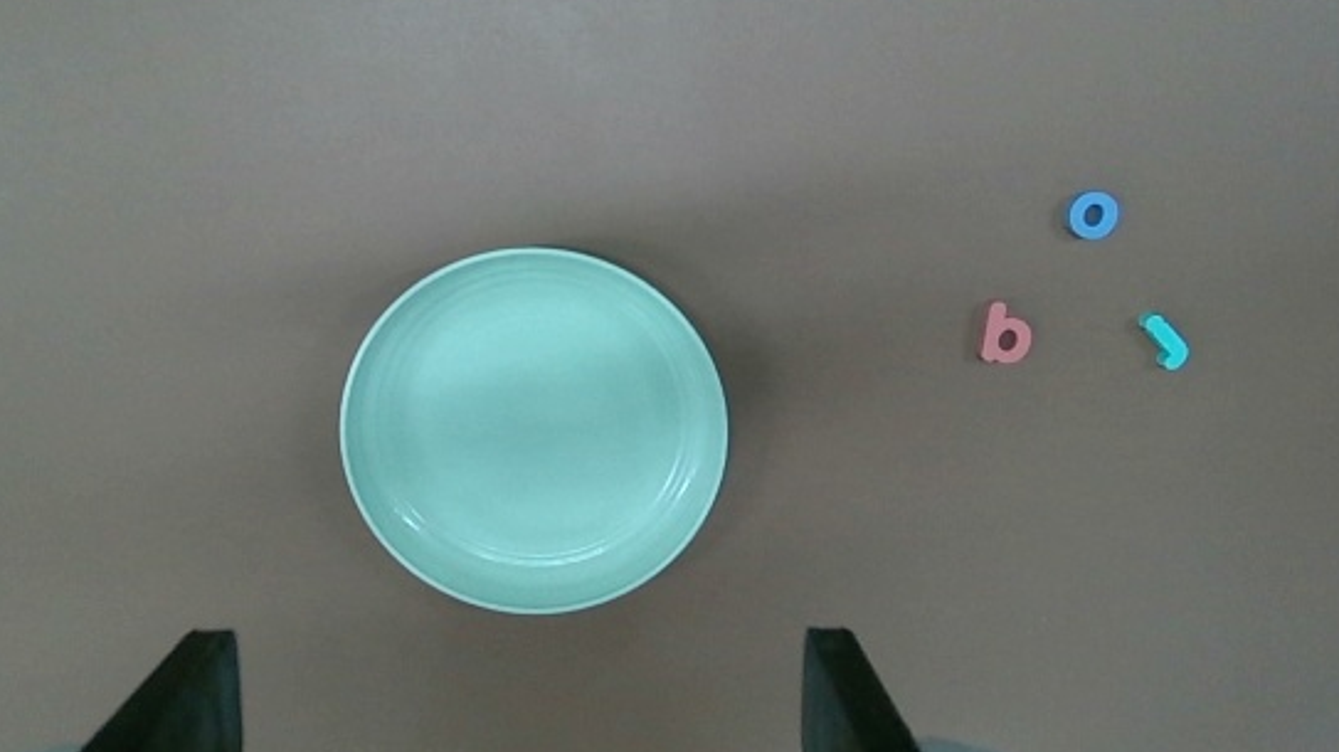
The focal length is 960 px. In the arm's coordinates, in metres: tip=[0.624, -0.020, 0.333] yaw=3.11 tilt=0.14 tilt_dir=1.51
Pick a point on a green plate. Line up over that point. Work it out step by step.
Green plate: at (536, 400)
Spot straight below the gripper: (566, 267)
Gap right in the picture ≈ -0.018 m
Gap up in the picture ≈ -0.074 m
Picture right, in the arm's axes = (cos(yaw), sin(yaw)) = (cos(3.11), sin(3.11)) = (-1.000, 0.032)
Picture up, in the arm's axes = (-sin(yaw), cos(yaw)) = (-0.032, -1.000)
Move = gap right × picture right + gap up × picture up = -0.018 × (-1.000, 0.032) + (-0.074) × (-0.032, -1.000) = (0.020, 0.073) m
New position = tip + move = (0.624, -0.020) + (0.020, 0.073) = (0.644, 0.053) m
Length of the move = √(0.020² + 0.073²) = 0.076 m
Lined up before the move (within 0.02 m)? 0.076 ≥ 0.02, so no
